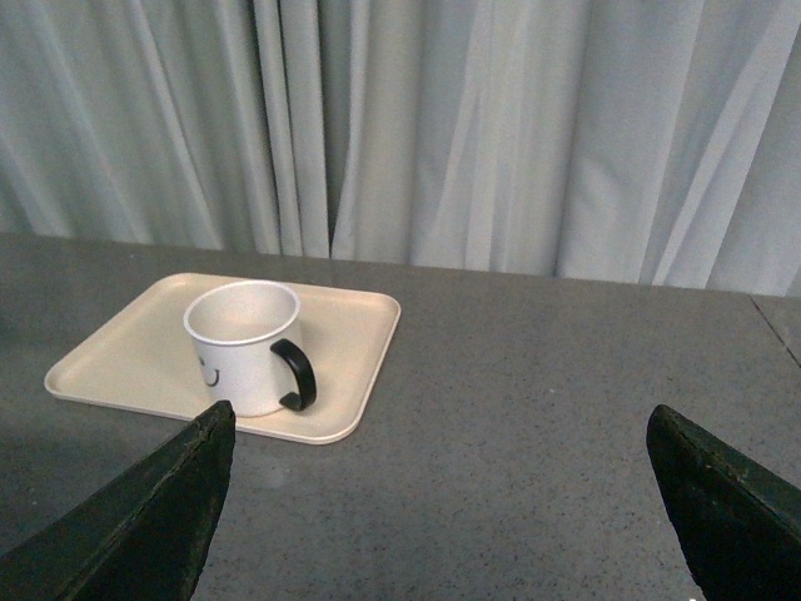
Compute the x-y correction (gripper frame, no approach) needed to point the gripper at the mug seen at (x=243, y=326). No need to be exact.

Shift 16 centimeters left and 18 centimeters down.

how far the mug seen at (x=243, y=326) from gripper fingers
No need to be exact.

Looks like 39 centimeters.

